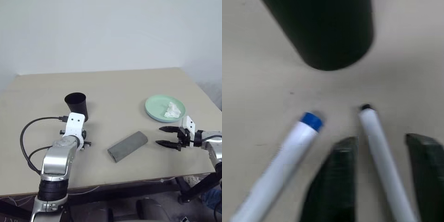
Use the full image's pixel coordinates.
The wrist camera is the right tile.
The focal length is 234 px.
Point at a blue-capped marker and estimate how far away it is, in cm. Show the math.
Location: (270, 182)
Edges: (255, 182), (277, 197)
Span in the image = √((277 - 255)² + (197 - 182)²) = 27 px
Real span ≈ 1.5 cm
Distance = focal length · real span / span in the image = 234 · 1.5 / 27 = 13.0 cm
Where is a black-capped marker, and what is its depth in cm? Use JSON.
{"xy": [385, 170], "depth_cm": 11.6}
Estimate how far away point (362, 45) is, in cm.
15.4
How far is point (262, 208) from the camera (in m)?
0.12
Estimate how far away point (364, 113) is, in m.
0.14
